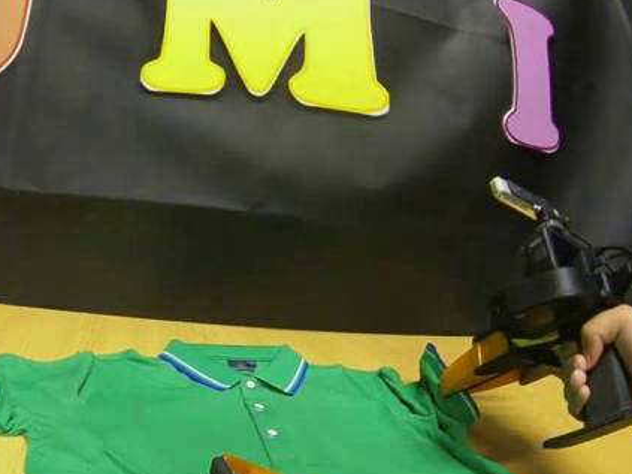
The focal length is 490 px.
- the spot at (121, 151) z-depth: 560 millimeters.
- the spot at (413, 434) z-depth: 389 millimeters.
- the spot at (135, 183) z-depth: 565 millimeters.
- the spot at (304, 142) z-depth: 623 millimeters.
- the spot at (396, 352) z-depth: 635 millimeters.
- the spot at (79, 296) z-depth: 565 millimeters.
